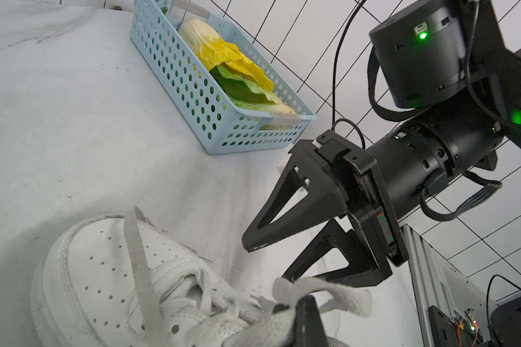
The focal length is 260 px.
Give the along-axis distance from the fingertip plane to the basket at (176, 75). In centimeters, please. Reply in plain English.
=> The approach-axis offset between the TCP and the basket at (176, 75) is 31.3 centimeters.
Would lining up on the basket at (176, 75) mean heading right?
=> No.
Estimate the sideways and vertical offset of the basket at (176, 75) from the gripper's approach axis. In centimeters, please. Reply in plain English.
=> The alignment correction needed for the basket at (176, 75) in the gripper's own frame is 14.3 centimeters to the left and 2.9 centimeters up.
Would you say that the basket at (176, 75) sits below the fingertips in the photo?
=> No.
